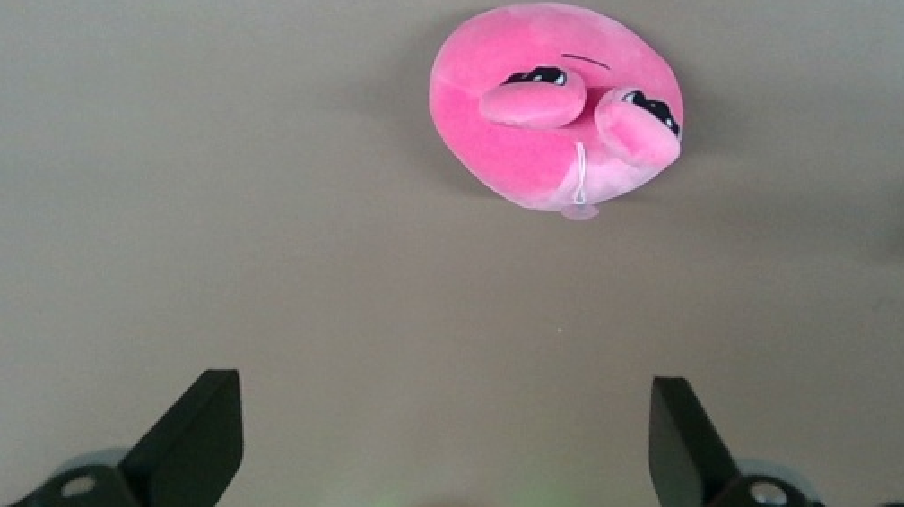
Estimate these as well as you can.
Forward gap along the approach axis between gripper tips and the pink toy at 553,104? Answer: Close to 0.25 m.
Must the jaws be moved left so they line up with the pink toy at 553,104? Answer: No.
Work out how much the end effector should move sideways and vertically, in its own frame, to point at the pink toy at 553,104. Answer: It's 0.05 m to the right and 0.07 m up.
